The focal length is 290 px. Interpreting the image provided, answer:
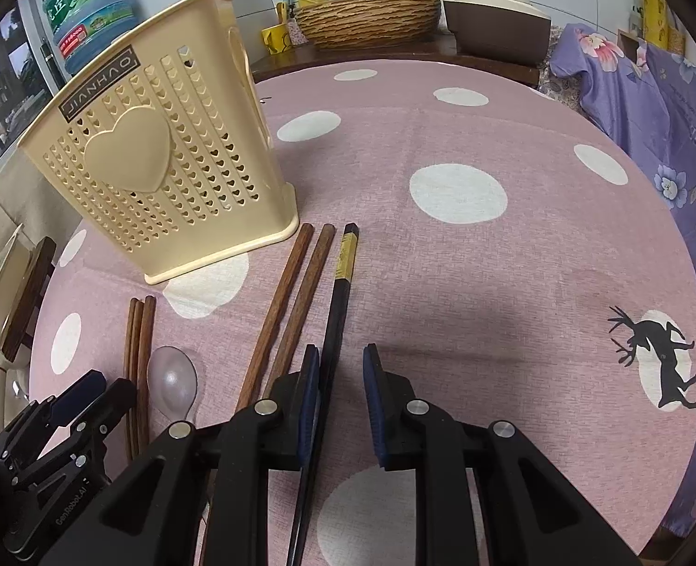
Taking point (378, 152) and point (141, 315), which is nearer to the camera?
point (141, 315)

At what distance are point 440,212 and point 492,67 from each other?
503 mm

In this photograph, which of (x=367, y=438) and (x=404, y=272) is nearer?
(x=367, y=438)

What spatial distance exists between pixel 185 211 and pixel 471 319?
0.17 meters

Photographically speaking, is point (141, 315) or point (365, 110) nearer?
point (141, 315)

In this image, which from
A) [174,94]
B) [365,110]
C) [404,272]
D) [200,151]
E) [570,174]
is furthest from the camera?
[365,110]

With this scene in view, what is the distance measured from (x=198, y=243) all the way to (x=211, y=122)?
0.09 m

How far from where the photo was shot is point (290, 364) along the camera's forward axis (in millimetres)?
134

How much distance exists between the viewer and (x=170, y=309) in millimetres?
168

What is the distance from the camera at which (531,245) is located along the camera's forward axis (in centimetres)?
14.8

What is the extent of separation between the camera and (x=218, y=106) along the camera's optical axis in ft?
0.34

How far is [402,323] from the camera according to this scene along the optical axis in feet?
0.45

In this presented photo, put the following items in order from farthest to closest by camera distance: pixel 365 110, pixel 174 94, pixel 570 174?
pixel 365 110 > pixel 570 174 > pixel 174 94

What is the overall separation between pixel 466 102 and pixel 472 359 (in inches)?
11.75

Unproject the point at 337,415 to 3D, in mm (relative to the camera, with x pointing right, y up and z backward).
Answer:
(-4, -59, -118)

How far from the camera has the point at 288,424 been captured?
75 mm

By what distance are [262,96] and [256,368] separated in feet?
1.45

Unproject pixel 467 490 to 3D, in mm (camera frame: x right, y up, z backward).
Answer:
(27, -46, -47)

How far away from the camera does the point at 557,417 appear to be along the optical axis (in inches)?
3.74

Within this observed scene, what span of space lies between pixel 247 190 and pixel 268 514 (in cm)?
16.7

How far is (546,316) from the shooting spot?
12.3 cm

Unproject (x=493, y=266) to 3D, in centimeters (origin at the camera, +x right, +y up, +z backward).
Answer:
(8.2, 0.9, -14.6)

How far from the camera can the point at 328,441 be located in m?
0.11
